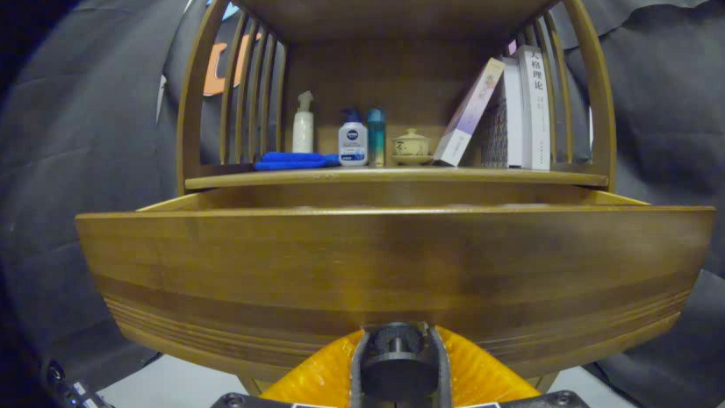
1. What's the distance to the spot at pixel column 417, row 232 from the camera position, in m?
Its depth is about 0.123 m.
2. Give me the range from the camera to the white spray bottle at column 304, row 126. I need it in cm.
That's 58.6 cm.
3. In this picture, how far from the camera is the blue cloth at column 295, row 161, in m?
It's about 0.501 m away.
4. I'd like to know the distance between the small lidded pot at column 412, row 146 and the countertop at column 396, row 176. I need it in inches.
Somewhere around 10.9 in.
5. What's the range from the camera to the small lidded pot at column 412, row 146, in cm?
Its depth is about 53.5 cm.
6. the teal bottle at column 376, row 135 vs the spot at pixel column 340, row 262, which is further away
The teal bottle at column 376, row 135 lies farther out.
